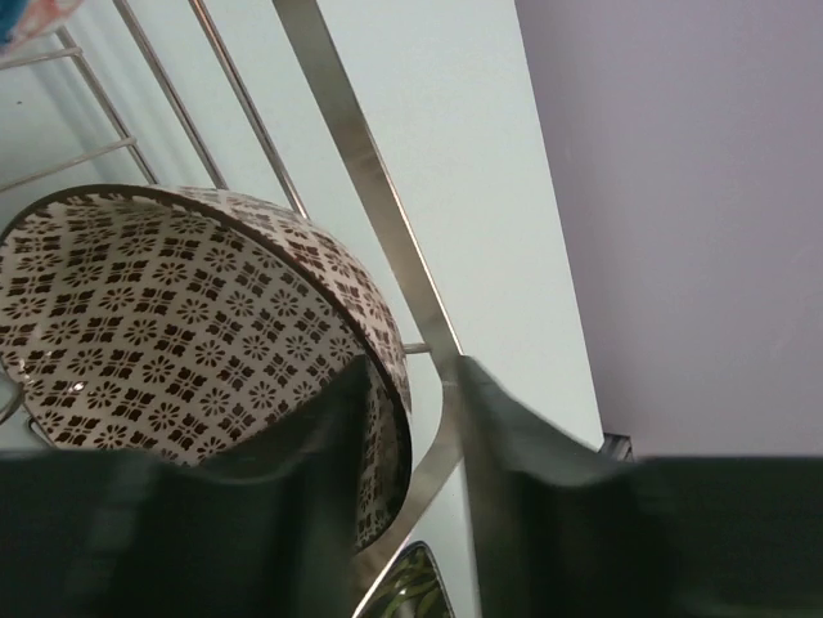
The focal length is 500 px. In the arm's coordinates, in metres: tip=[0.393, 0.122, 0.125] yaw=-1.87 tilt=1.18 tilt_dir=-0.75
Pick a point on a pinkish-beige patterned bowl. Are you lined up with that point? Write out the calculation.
Pinkish-beige patterned bowl: at (167, 309)
Going straight down, the gripper lands at: (227, 359)
Offset right in the picture ~ -0.049 m
Offset up in the picture ~ 0.016 m
Picture right, in the arm's axes = (cos(yaw), sin(yaw)) = (cos(-1.87), sin(-1.87)) = (-0.295, -0.956)
Picture up, in the arm's axes = (-sin(yaw), cos(yaw)) = (0.956, -0.295)
Move = offset right * picture right + offset up * picture up = -0.049 * (-0.295, -0.956) + 0.016 * (0.956, -0.295) = (0.030, 0.042) m
New position = tip + move = (0.393, 0.122) + (0.030, 0.042) = (0.423, 0.164) m
Length of the move = sqrt(0.030**2 + 0.042**2) = 0.052 m
Lined up (within 0.02 m)? 0.052 >= 0.02, so no
